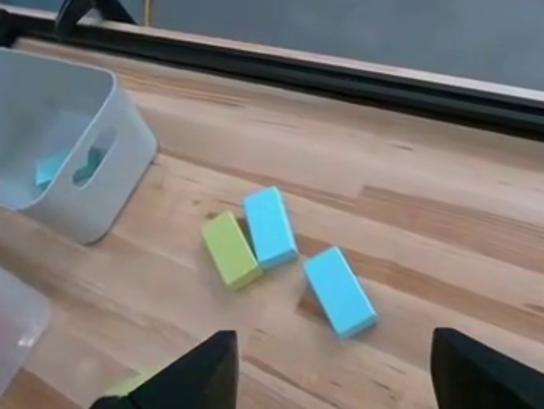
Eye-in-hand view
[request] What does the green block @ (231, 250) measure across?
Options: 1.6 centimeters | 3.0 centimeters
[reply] 3.0 centimeters
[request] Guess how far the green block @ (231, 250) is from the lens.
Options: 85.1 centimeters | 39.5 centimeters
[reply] 39.5 centimeters
